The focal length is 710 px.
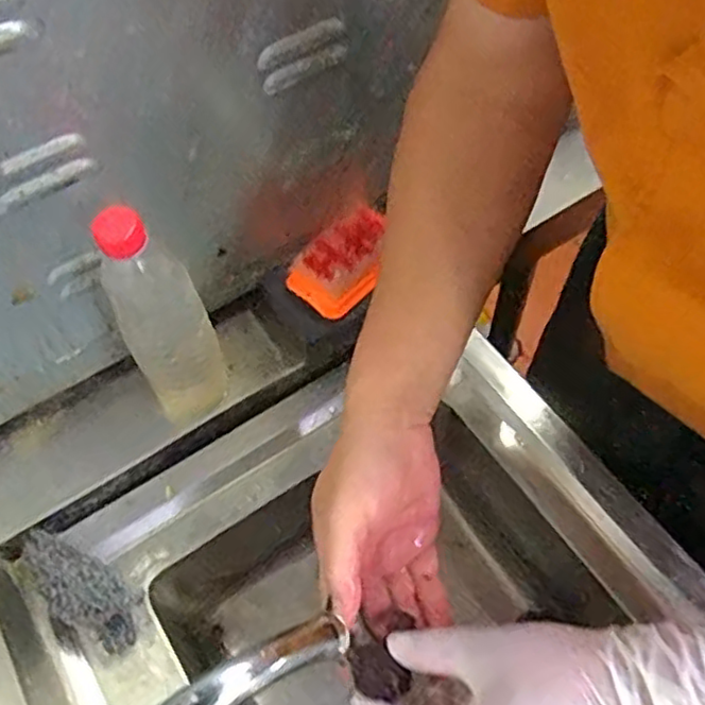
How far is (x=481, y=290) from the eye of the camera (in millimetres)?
481

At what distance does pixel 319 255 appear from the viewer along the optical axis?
62.9 centimetres

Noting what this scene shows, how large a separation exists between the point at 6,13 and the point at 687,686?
0.489 metres

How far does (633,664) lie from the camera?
1.152ft

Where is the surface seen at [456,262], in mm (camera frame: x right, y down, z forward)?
(68, -59, 468)

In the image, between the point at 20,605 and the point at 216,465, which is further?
the point at 216,465

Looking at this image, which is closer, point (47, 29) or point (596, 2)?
point (596, 2)

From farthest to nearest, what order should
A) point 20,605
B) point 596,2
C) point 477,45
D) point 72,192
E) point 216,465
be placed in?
1. point 216,465
2. point 20,605
3. point 72,192
4. point 477,45
5. point 596,2

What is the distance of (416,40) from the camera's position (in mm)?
557

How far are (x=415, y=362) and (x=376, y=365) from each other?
0.026 metres

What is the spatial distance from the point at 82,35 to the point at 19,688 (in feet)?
1.418

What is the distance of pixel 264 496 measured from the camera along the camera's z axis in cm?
62.5

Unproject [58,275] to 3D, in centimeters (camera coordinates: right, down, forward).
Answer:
(-22.2, -5.8, 53.5)

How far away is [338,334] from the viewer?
67.3 centimetres

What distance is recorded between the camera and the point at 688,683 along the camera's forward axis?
336mm

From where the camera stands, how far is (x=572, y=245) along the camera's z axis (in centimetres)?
84.3

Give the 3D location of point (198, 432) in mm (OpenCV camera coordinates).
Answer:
(-140, 73, 642)

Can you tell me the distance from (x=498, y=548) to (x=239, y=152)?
17.88 inches

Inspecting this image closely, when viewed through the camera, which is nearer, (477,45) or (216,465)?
(477,45)

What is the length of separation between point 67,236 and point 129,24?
0.521 ft

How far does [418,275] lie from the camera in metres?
0.466

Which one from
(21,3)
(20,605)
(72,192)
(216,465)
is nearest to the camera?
(21,3)

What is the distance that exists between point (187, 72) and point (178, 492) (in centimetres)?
34.5
